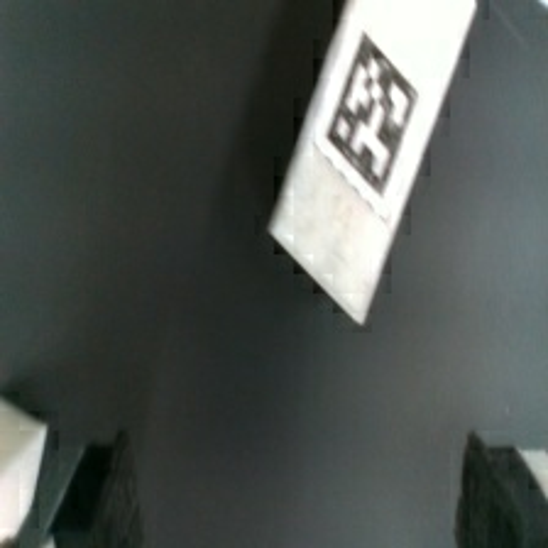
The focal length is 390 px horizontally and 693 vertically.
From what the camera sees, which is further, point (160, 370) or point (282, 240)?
point (160, 370)

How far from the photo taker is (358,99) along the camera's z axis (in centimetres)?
11.0

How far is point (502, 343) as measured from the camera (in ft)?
0.482

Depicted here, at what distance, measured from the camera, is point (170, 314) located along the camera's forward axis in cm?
13.8

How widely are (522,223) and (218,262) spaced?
0.372ft

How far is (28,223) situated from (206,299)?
0.063 m

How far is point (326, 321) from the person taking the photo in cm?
14.2

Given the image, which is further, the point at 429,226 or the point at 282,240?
the point at 429,226

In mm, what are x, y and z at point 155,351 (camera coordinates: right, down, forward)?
(-44, 16, 138)

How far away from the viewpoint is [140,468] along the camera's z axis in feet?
0.458

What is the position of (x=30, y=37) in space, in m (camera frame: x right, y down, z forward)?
(-0.084, -0.044, 0.132)

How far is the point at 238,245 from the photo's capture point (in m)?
0.139

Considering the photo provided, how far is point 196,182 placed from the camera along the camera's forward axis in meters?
0.137

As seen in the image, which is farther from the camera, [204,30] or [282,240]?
[204,30]

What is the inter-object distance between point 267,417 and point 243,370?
0.013m

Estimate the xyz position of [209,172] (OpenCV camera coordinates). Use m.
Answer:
(-0.024, -0.019, 0.137)

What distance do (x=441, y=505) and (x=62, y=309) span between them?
0.474ft

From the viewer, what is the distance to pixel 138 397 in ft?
0.455

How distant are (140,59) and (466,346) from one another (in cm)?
13.2

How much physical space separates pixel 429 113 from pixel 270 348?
0.069 meters

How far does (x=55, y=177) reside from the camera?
134mm
